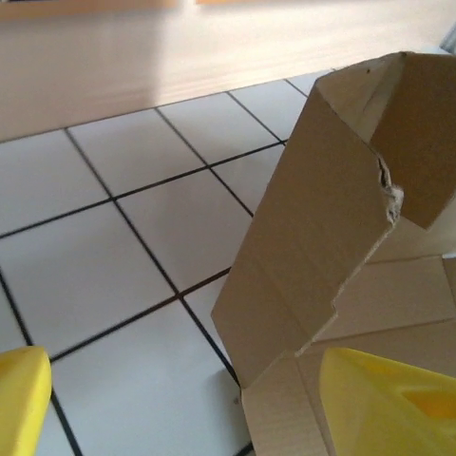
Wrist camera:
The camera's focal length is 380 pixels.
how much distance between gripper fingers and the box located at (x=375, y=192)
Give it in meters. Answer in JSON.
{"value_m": 0.073}

